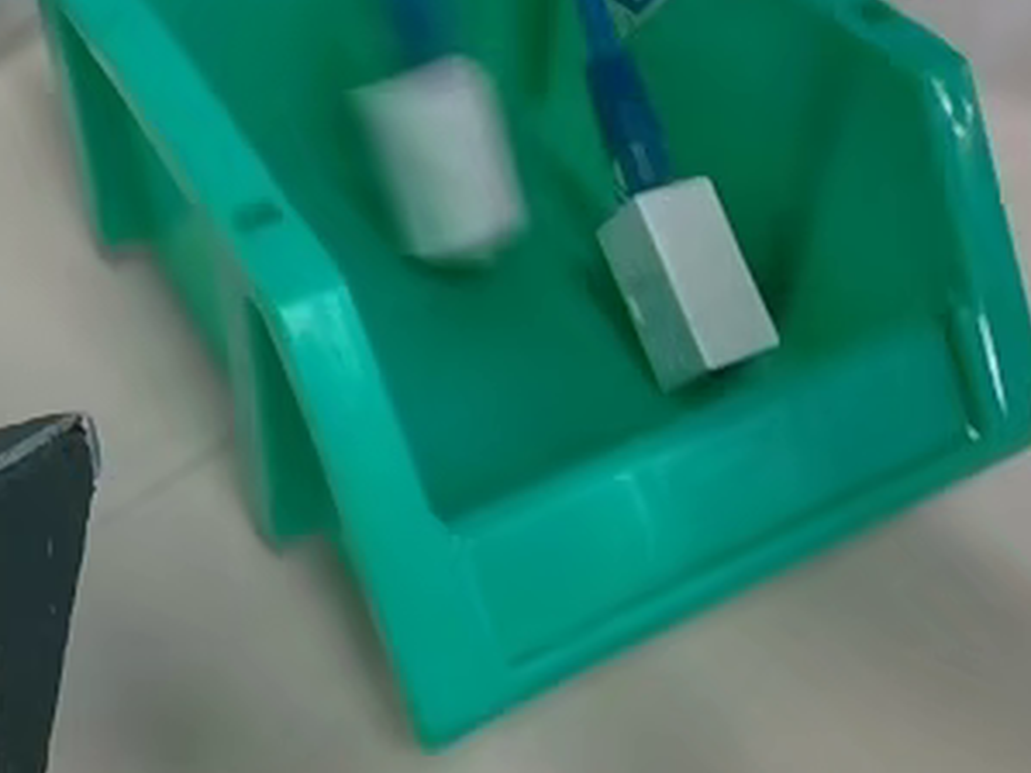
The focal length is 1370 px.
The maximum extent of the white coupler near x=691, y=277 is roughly 0.034 m.
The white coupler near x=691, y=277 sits 0.238 m from the camera.
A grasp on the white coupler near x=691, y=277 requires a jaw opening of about 0.022 m.
